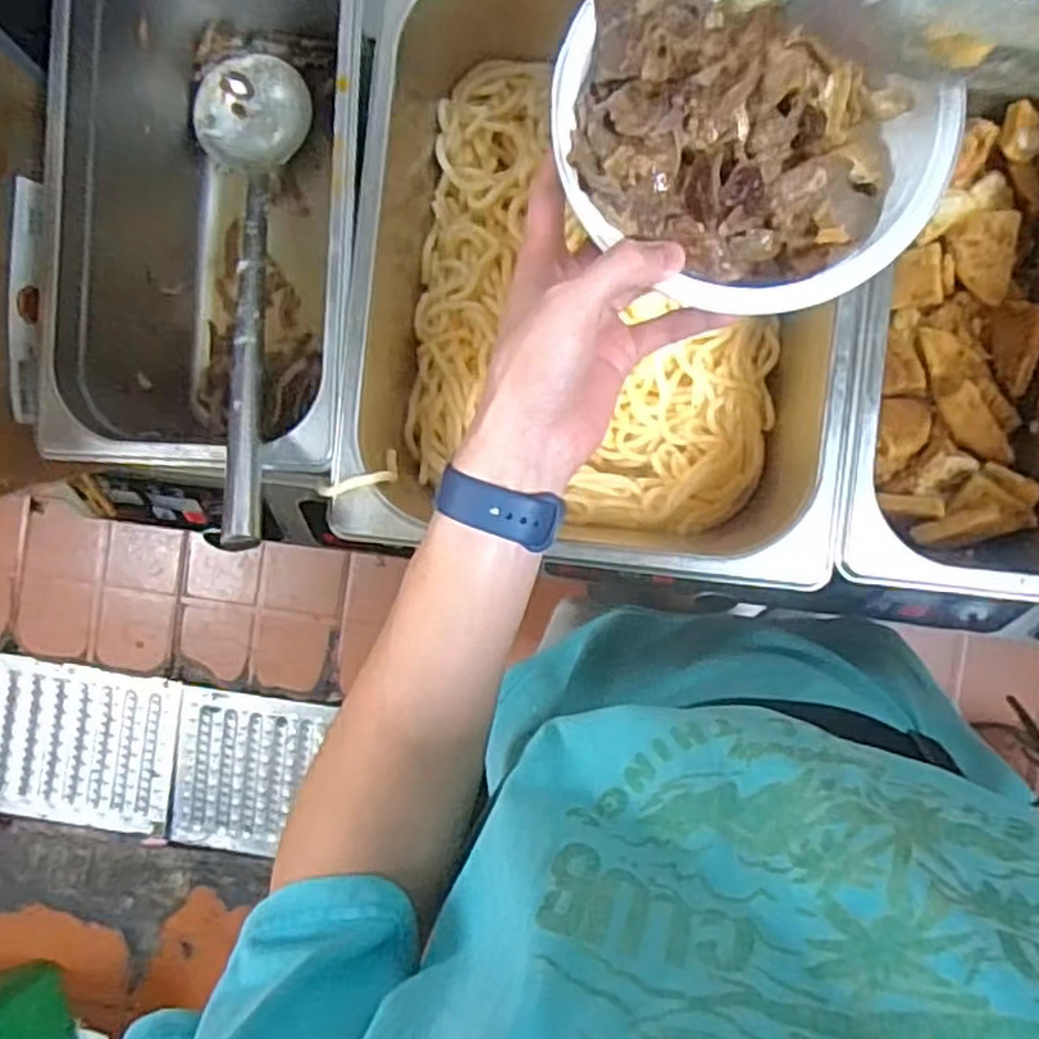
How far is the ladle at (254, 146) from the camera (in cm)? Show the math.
Opposite edges: (282, 57), (219, 547)
Physical size: about 29.9 cm
Apparent size = sqrt((282 - 219)^2 + (547 - 57)^2) = 494 px
Focal length: about 830 px
Distance from the camera = focal length * physical size / apparent size = 830 * 29.9 / 494 = 50.2 cm
